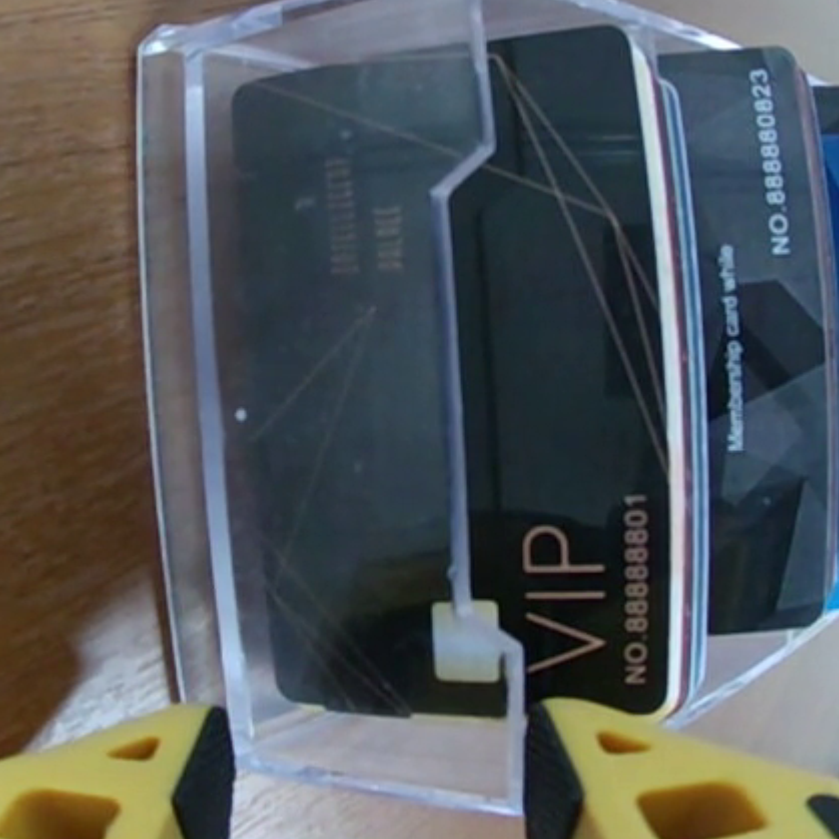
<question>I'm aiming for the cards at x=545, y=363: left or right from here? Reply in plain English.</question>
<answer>Right.</answer>
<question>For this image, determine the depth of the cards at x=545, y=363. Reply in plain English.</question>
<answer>About 94 mm.</answer>
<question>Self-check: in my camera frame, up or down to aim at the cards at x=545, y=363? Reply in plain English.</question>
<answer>Needs to go up.</answer>
